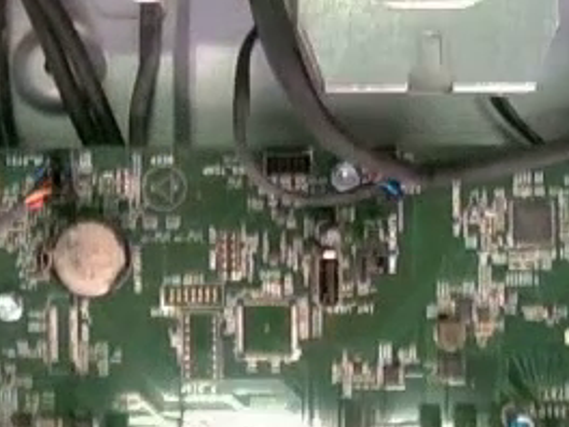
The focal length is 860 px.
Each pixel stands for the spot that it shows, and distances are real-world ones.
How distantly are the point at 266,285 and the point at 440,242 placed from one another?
1.97 inches

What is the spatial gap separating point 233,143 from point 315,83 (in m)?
0.087

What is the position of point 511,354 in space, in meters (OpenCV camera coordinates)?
(0.063, 0.039, 0.244)

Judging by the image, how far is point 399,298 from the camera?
9.51 inches

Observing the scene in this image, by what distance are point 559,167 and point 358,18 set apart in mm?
109

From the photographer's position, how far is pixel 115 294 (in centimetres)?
24.0

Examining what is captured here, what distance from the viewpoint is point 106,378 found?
0.241 meters

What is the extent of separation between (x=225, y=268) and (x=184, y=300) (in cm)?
1.5

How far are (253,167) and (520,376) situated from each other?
95 mm

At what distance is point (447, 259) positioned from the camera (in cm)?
24.1

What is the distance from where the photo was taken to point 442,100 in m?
0.251

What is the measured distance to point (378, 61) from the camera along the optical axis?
0.510ft

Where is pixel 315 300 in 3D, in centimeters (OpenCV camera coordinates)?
(0.8, 2.4, 24.1)

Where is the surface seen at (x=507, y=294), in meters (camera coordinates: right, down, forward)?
(0.062, 0.022, 0.242)

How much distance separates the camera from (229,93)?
0.819 ft

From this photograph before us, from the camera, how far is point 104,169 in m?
0.237

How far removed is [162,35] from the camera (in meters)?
0.249

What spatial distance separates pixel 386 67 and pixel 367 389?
0.116 metres
